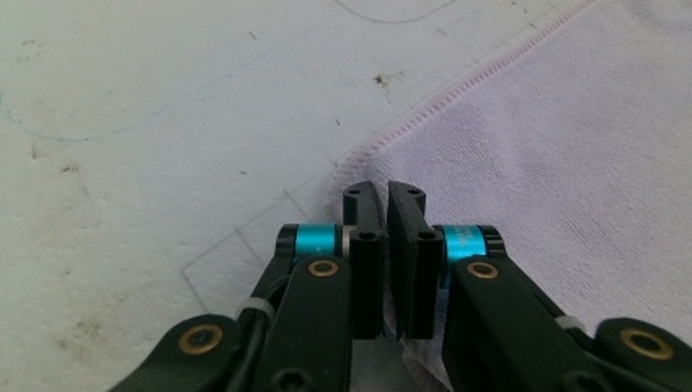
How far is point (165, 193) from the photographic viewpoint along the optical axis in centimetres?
11.5

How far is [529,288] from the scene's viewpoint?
69 millimetres

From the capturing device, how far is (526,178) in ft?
0.366

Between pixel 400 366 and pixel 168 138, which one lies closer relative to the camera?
pixel 400 366

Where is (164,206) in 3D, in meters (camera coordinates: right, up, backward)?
(-0.058, -0.003, -0.113)

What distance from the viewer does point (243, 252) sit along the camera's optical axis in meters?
0.108

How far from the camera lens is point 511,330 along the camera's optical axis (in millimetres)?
56

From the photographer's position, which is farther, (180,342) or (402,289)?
(402,289)

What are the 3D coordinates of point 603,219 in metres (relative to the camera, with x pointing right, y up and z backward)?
(0.088, -0.008, -0.121)

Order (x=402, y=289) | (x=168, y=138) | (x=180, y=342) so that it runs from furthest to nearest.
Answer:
1. (x=168, y=138)
2. (x=402, y=289)
3. (x=180, y=342)

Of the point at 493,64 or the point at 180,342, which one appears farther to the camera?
the point at 493,64

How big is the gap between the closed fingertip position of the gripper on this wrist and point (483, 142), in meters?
0.043

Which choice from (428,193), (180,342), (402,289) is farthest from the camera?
(428,193)

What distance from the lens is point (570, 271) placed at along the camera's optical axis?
0.362 ft

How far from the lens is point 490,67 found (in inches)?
5.83

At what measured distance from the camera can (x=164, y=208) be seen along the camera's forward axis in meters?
0.113

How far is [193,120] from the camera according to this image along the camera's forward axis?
0.128 m

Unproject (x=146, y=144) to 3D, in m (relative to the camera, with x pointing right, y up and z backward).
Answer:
(-0.070, 0.018, -0.123)

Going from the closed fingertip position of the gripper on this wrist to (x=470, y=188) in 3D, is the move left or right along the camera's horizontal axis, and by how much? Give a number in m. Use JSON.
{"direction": "right", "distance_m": 0.027}

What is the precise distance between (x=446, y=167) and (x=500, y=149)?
2.0cm

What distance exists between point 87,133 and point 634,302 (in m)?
0.189

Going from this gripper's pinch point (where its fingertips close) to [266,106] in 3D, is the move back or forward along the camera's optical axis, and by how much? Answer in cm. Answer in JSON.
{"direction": "forward", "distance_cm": 1.9}

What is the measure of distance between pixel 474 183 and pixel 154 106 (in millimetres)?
115

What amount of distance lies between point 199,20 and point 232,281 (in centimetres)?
11.4

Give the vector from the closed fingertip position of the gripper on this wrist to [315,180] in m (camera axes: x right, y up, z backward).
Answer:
(-0.020, 0.013, -0.007)
